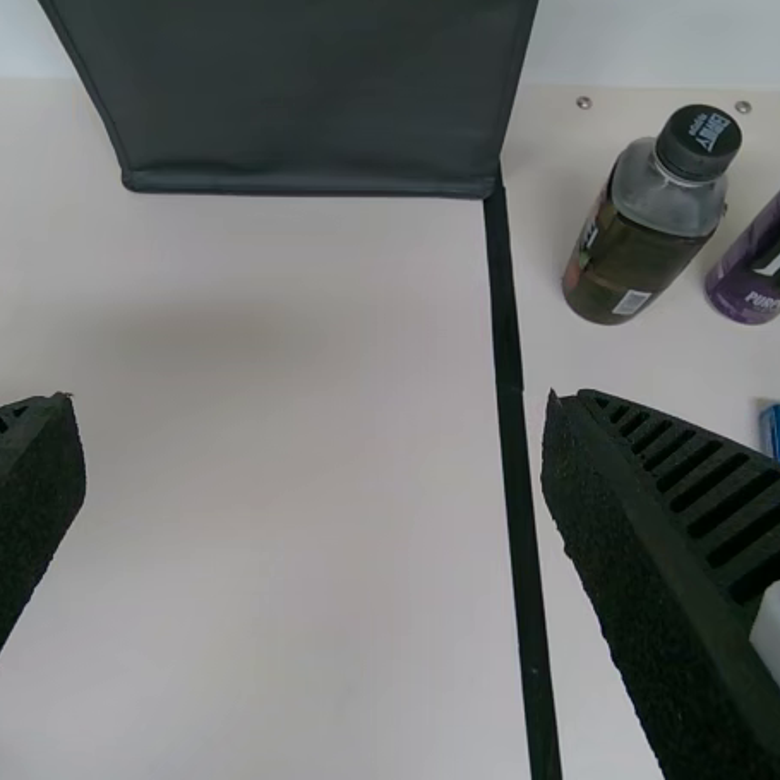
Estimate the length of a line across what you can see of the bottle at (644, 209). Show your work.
True size ~ 6.6 cm
Opposite edges: (604, 189), (707, 241)
Apparent size = sqrt((707 - 604)**2 + (241 - 189)**2) = 115 px
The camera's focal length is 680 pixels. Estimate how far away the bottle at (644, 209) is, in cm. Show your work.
Depth = focal length * true size / apparent size = 680 * 6.6 / 115 = 39.0 cm
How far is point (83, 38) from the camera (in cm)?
41.6
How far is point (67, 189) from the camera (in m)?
0.543
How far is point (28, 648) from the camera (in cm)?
40.1
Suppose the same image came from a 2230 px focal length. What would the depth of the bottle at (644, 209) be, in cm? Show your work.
Depth = focal length * true size / apparent size = 2230 * 6.6 / 115 = 128.0 cm
